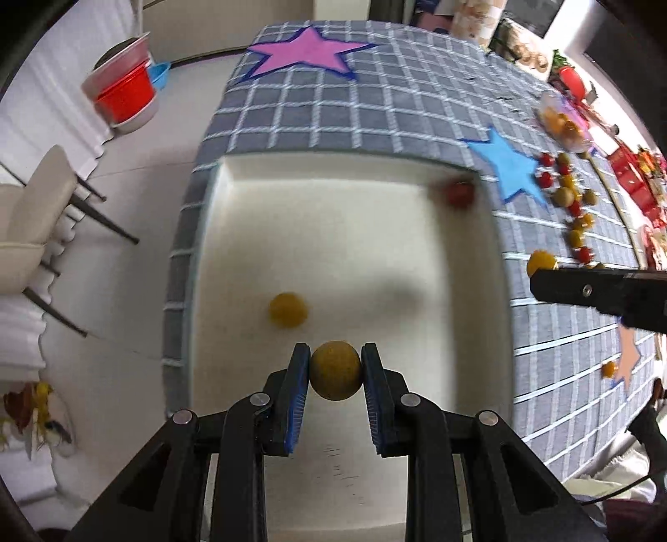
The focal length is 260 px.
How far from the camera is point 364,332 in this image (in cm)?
16.6

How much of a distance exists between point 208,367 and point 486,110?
0.424m

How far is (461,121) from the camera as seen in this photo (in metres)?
0.233

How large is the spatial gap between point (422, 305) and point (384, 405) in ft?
0.368

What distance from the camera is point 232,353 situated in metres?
0.157

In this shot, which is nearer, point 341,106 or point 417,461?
point 417,461

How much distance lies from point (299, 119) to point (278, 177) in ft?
0.265

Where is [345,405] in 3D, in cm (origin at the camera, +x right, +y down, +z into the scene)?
(0.6, 7.8, 15.3)

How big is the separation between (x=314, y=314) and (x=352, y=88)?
258 mm

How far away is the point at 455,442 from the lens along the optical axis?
6.1cm

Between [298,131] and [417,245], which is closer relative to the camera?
[417,245]

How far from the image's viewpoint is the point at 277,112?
0.217m

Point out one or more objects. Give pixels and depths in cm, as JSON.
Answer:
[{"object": "loose yellow fruit", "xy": [289, 308], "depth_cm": 15.0}, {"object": "blurred red fruit", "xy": [457, 192], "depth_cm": 18.7}, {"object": "white tray", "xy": [354, 166], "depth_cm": 18.3}, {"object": "olive-brown fruit", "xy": [335, 370], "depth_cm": 10.3}]

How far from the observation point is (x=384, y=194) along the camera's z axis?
195 millimetres

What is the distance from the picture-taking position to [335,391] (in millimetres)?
103

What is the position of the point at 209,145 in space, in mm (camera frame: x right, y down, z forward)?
(-124, -134, 202)

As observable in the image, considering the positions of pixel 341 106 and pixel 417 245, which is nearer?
pixel 417 245

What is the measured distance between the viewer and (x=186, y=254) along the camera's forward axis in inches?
6.89
